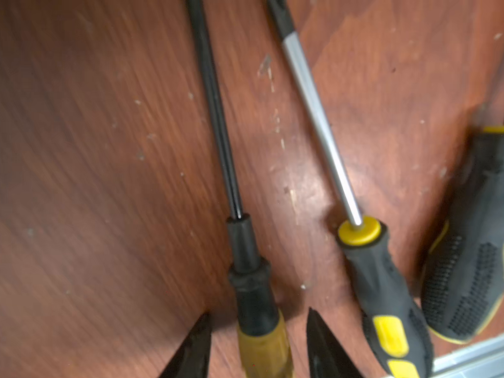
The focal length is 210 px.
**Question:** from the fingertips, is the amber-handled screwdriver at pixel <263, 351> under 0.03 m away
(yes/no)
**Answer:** Yes.

